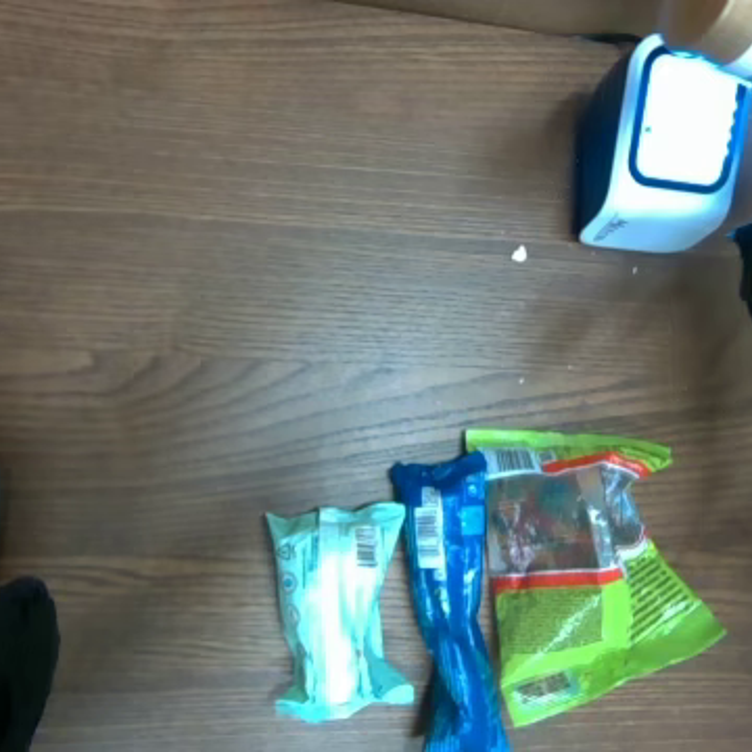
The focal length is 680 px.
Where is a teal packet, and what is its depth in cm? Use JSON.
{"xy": [333, 544], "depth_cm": 39.7}
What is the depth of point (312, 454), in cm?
43.6
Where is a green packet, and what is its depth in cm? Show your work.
Location: (602, 617)
Edge pixels: (543, 432), (620, 684)
Apparent size = sqrt((620 - 543)^2 + (684 - 432)^2) = 264 px
Physical size: about 16.3 cm
Depth = focal length * physical size / apparent size = 680 * 16.3 / 264 = 42.0 cm
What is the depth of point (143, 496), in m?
0.413
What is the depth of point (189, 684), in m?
0.408
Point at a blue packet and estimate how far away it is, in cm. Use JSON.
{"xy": [439, 489], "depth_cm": 42.4}
